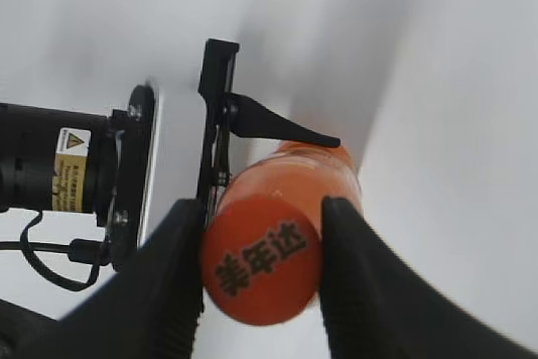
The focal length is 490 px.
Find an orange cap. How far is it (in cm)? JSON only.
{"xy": [260, 249], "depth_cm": 10.6}
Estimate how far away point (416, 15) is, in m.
0.350
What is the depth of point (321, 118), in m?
0.365
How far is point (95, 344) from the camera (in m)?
0.065
